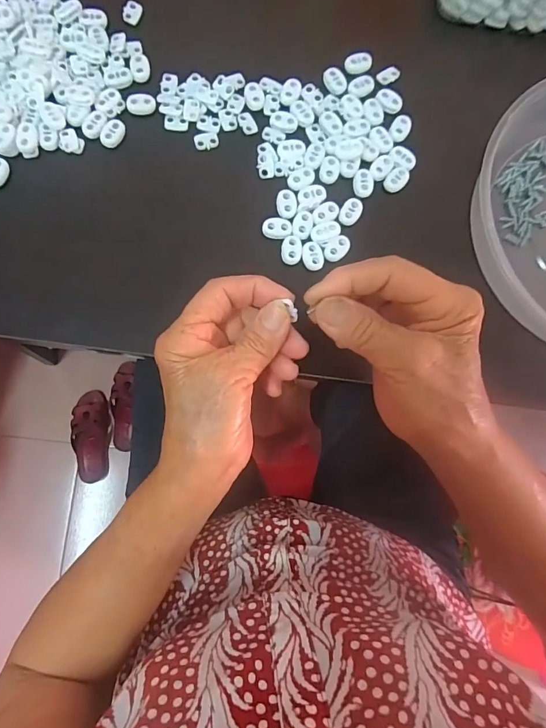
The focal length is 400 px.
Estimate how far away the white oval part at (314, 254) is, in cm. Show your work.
Opposite edges: (312, 241), (312, 271)
Physical span ≈ 2.3 cm
Span in the image = 271 - 241 = 30 px
Distance = focal length * physical span / span in the image = 400 * 2.3 / 30 = 30.7 cm
